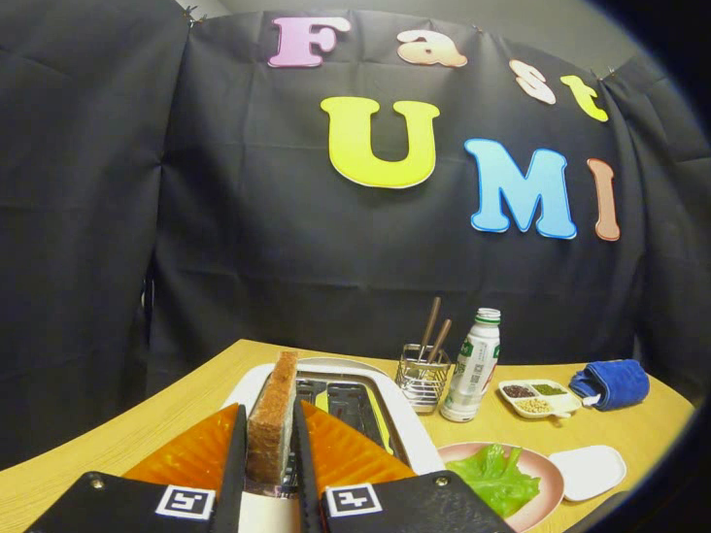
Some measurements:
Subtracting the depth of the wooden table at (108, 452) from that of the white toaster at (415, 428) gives -0.051 m.
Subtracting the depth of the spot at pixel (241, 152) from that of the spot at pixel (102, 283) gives -0.185 m.
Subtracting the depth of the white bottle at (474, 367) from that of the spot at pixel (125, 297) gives 0.237 m.
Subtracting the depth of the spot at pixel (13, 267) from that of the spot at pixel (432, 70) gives 0.473 m.
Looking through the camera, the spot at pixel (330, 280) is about 0.789 m away.
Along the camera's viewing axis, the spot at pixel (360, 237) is 0.792 m out.
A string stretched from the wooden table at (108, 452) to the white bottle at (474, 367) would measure 0.520 m.
